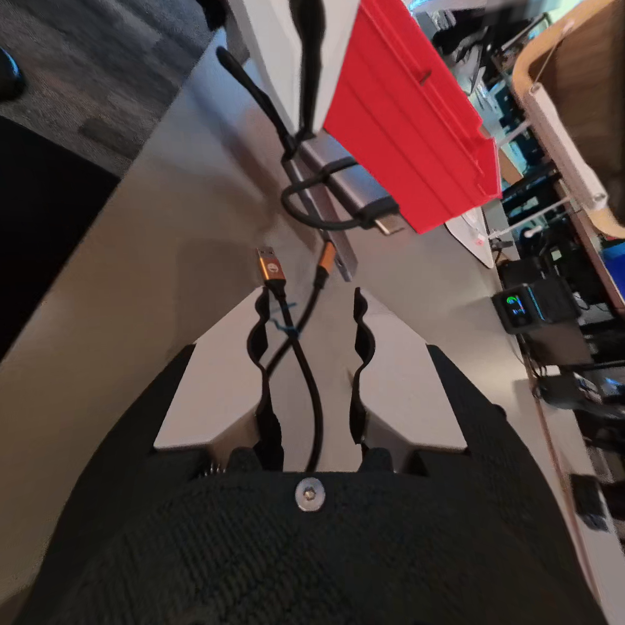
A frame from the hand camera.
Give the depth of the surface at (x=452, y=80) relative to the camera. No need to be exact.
~0.39 meters.
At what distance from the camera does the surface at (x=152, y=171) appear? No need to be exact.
~0.18 meters.
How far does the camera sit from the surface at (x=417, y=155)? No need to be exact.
~0.30 meters.
